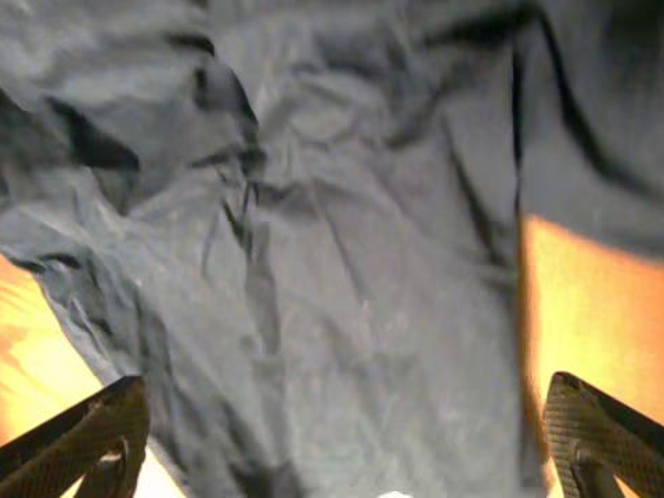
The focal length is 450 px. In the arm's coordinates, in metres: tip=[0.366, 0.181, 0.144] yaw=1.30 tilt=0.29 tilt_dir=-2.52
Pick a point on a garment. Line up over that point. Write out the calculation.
Garment: at (253, 170)
Where the gripper would land: (410, 244)
Offset right in the image: about -0.088 m
Offset up in the image: about 0.037 m
Image right, in the arm's axes = (cos(yaw), sin(yaw)) = (cos(1.30), sin(1.30)) = (0.267, 0.964)
Image up, in the arm's axes = (-sin(yaw), cos(yaw)) = (-0.964, 0.267)
Move = offset right * image right + offset up * image up = -0.088 * (0.267, 0.964) + 0.037 * (-0.964, 0.267) = (-0.059, -0.075) m
Goal = tip + move = (0.366, 0.181) + (-0.059, -0.075) = (0.307, 0.106) m
Length of the move = sqrt((-0.059)^2 + (-0.075)^2) = 0.095 m
Lined up already (within 0.02 m)? 0.095 >= 0.02, so no
